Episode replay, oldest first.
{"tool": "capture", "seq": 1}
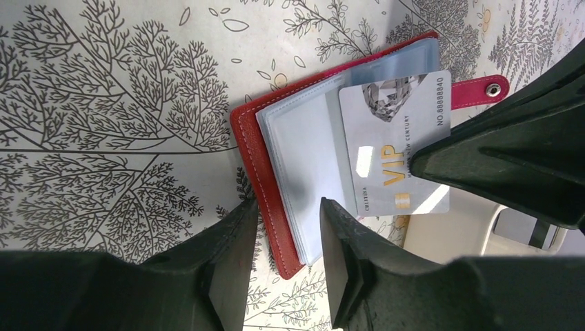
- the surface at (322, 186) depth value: 0.165 m
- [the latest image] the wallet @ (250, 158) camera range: 0.136 m
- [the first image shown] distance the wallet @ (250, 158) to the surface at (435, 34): 0.159 m
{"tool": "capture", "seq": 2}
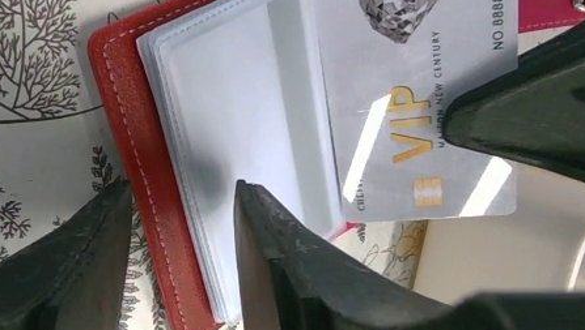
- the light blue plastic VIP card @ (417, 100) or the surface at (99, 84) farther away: the light blue plastic VIP card @ (417, 100)
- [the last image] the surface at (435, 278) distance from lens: 0.253 m
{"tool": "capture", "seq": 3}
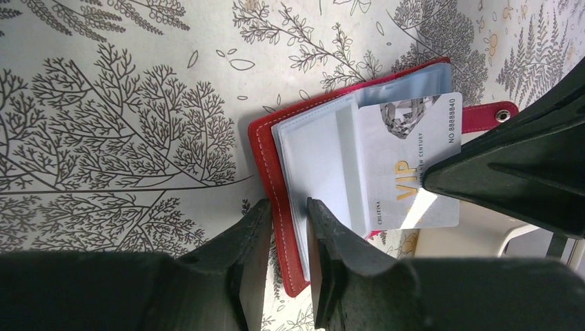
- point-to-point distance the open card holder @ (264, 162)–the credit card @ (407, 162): 0.087 m
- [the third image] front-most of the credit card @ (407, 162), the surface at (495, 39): the credit card @ (407, 162)
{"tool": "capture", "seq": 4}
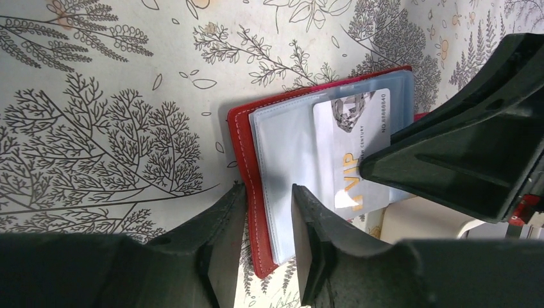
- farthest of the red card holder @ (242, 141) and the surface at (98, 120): the red card holder @ (242, 141)
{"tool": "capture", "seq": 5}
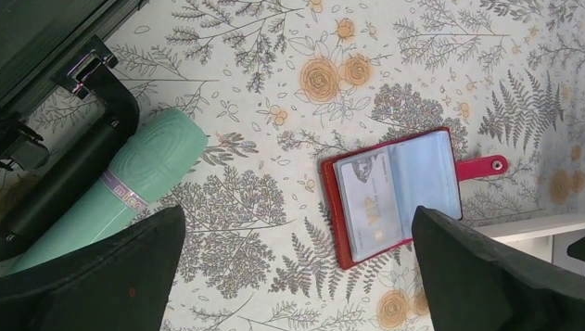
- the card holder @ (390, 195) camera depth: 0.379 m
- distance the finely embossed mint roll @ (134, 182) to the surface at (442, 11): 0.347 m
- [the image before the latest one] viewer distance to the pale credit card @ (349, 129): 0.171 m
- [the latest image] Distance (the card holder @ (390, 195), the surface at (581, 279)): 0.302 m
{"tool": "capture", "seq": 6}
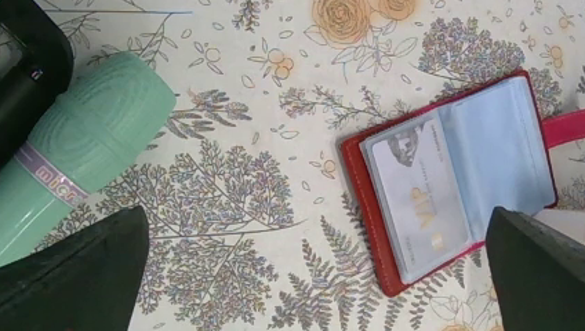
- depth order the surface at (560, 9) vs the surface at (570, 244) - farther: the surface at (560, 9)
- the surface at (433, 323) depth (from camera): 0.391 m
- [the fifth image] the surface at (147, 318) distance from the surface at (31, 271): 0.037 m
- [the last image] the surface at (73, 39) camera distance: 0.298 m
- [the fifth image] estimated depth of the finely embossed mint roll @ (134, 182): 0.261 m
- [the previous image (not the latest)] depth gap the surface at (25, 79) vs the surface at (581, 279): 0.124 m
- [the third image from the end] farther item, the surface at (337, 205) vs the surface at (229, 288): the surface at (337, 205)
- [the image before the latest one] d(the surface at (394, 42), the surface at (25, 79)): 0.309 m
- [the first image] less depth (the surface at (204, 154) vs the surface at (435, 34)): the surface at (204, 154)
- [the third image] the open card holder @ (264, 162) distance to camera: 0.138 m
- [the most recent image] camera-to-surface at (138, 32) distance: 0.310 m
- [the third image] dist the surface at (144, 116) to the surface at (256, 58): 0.052 m
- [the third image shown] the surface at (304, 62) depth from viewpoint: 0.144 m
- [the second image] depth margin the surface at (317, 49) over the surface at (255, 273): 0.067 m
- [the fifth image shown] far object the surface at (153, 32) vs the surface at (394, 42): the surface at (394, 42)
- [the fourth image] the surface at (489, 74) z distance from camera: 0.163 m
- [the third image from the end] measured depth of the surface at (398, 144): 0.171 m
